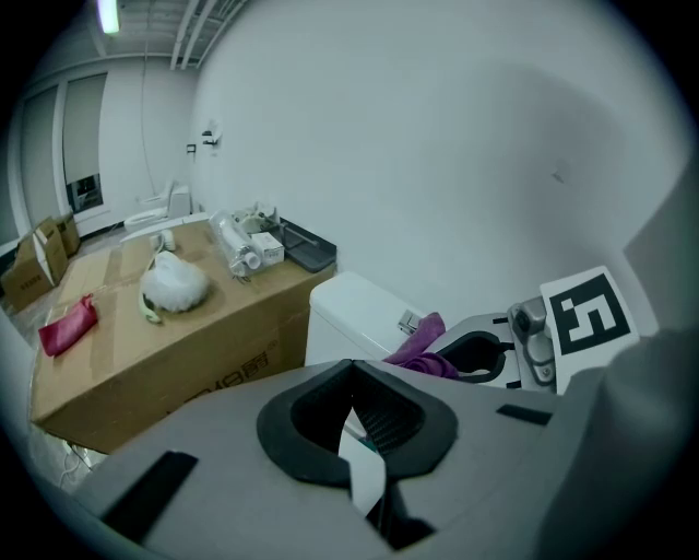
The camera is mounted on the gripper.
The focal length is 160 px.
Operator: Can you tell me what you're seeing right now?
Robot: I see a white-walled room with a large cardboard box holding cleaning items and other odds and ends, a white toilet tank beside it, and a purple cloth near my gripper.
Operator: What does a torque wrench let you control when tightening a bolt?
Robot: How tight it gets
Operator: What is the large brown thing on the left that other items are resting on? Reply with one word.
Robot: Box
Operator: For pixel 418,360 and the dark tray seen at 301,246, which is farther from the camera?
Robot: The dark tray seen at 301,246 is farther.
Operator: Ranking pixel 294,210 and pixel 333,300 by distance from the camera, which comes out farther?
Robot: Pixel 294,210 is the more distant one.
Operator: i need the depth for the point seen at 359,311
(Unit: meters)
Robot: That's 0.257 m.
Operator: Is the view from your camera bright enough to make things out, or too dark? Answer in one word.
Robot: Bright
Operator: How far from the camera would you say pixel 478,267 is, in meters?
Robot: About 0.286 m from the camera.
